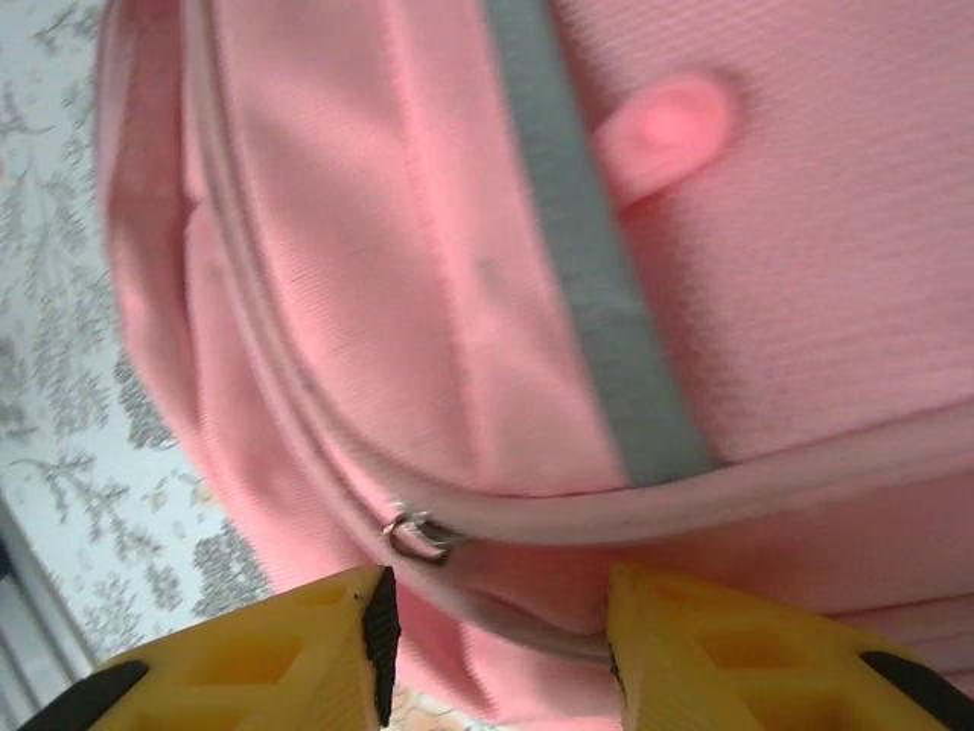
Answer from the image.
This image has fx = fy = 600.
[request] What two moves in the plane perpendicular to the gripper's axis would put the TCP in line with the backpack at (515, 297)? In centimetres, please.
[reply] 0.2 cm right, then 4.5 cm up
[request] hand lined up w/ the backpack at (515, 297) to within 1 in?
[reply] Nope
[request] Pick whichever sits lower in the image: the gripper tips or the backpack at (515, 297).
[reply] The gripper tips
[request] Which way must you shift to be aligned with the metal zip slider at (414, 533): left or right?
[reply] Left
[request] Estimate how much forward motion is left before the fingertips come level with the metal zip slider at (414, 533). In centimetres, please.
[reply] Roughly 0.6 cm
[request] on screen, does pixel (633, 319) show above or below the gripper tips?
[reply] Above
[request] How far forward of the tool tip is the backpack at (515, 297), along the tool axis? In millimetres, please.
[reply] Roughly 9 mm
